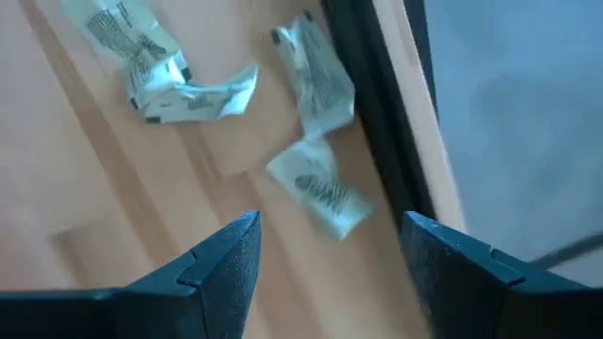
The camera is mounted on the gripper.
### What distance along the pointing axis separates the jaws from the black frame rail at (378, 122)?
Roughly 7.1 cm

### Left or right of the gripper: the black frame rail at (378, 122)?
Right

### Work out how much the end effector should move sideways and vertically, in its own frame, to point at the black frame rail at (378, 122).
2.8 cm right / 2.1 cm up

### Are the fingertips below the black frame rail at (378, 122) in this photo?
Yes

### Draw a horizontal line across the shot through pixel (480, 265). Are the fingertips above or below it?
Above

